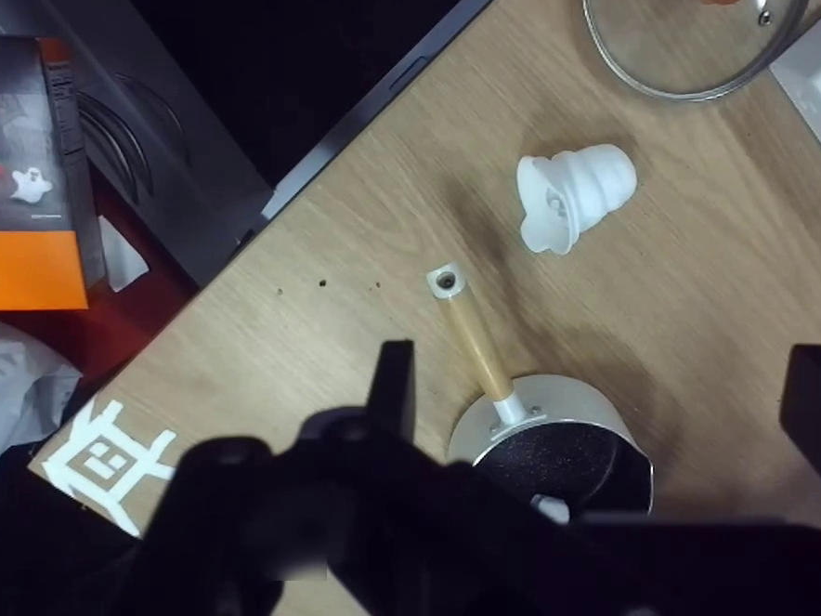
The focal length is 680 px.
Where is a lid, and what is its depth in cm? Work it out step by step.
Position in the image: (671, 27)
Edges: (587, 24), (799, 24)
Apparent size = 799 - 587 = 212 px
Real size: about 16.2 cm
Depth = focal length * real size / apparent size = 680 * 16.2 / 212 = 52.0 cm
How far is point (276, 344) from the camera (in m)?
0.57
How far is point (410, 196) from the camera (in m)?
0.54
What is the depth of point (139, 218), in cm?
75.3
